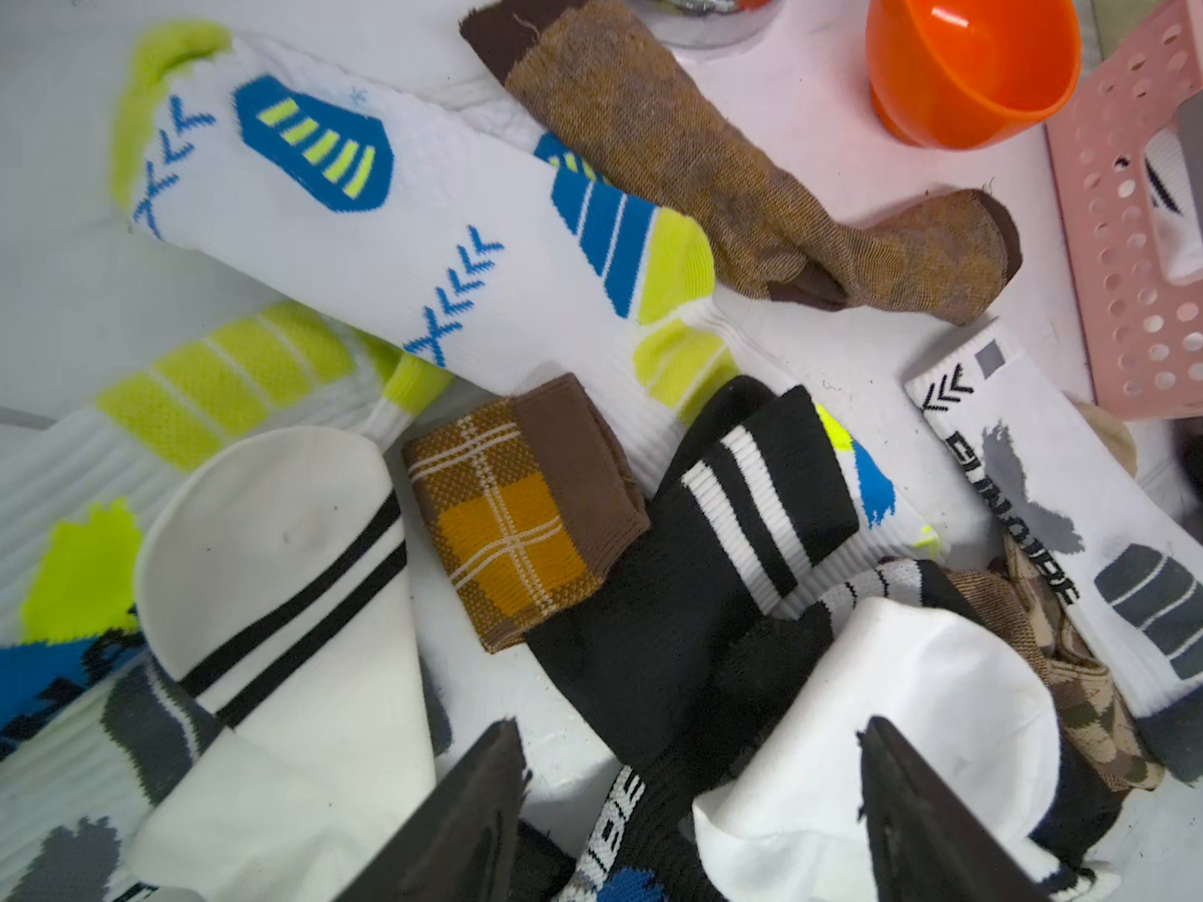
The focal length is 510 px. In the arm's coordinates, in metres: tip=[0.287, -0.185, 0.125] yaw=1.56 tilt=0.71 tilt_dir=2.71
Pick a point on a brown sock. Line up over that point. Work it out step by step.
Brown sock: at (575, 58)
Going straight down, the gripper lands at: (591, 652)
Offset right in the image ≈ -0.013 m
Offset up in the image ≈ 0.200 m
Image right, in the arm's axes = (cos(yaw), sin(yaw)) = (cos(1.56), sin(1.56)) = (0.011, 1.000)
Image up, in the arm's axes = (-sin(yaw), cos(yaw)) = (-1.000, 0.011)
Move = offset right × image right + offset up × image up = -0.013 × (0.011, 1.000) + 0.200 × (-1.000, 0.011) = (-0.200, -0.011) m
New position = tip + move = (0.287, -0.185) + (-0.200, -0.011) = (0.087, -0.196) m
Distance to move = √((-0.200)² + (-0.011)²) = 0.200 m
Already lined up (within 0.02 m)? 0.200 ≥ 0.02, so no
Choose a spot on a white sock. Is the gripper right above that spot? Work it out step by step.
White sock: at (530, 276)
Going straight down, the gripper lands at: (591, 652)
Offset right in the image ≈ -0.024 m
Offset up in the image ≈ 0.124 m
Image right, in the arm's axes = (cos(yaw), sin(yaw)) = (cos(1.56), sin(1.56)) = (0.011, 1.000)
Image up, in the arm's axes = (-sin(yaw), cos(yaw)) = (-1.000, 0.011)
Move = offset right × image right + offset up × image up = -0.024 × (0.011, 1.000) + 0.124 × (-1.000, 0.011) = (-0.124, -0.023) m
New position = tip + move = (0.287, -0.185) + (-0.124, -0.023) = (0.163, -0.208) m
Distance to move = √((-0.124)² + (-0.023)²) = 0.126 m
Lined up (within 0.02 m)? 0.126 ≥ 0.02, so no
